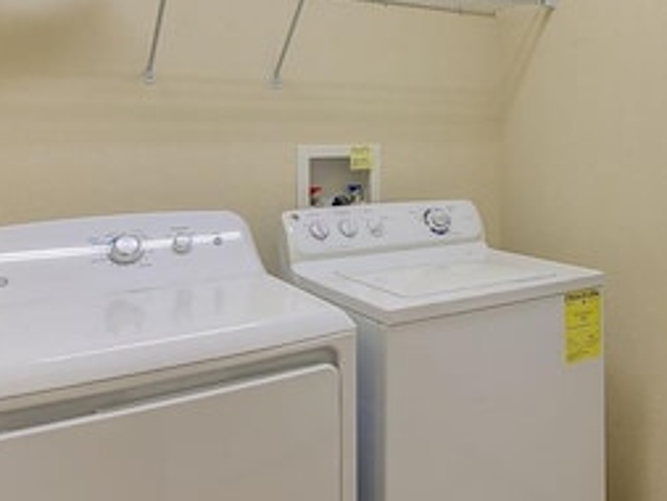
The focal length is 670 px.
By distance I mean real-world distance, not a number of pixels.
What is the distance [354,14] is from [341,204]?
0.61 m

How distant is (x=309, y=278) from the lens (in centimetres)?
179

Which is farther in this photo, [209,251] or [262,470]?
[209,251]

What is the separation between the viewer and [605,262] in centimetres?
203

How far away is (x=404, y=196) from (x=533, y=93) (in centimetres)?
58

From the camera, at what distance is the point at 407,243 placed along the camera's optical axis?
204 centimetres

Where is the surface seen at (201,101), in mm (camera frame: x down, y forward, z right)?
(-436, 1952, -356)

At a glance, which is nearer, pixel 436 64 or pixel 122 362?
pixel 122 362

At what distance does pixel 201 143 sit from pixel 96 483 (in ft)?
3.26

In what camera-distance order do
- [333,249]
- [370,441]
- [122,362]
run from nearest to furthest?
[122,362], [370,441], [333,249]

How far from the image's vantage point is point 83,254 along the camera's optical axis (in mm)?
1661

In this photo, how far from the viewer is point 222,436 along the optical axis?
4.31ft

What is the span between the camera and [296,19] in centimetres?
191

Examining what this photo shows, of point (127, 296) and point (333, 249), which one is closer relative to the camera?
point (127, 296)

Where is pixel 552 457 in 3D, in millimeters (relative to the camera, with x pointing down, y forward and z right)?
(508, 1724, 565)

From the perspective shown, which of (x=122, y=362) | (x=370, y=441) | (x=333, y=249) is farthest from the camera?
(x=333, y=249)

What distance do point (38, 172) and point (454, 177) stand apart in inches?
50.3

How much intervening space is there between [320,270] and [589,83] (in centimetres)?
102

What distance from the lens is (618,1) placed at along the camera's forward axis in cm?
183

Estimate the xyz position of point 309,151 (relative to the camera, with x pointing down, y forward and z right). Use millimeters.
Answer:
(-317, 2091, -56)

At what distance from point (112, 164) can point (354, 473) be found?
1018mm

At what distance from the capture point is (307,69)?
6.76ft

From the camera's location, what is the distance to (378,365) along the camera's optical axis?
1507 millimetres
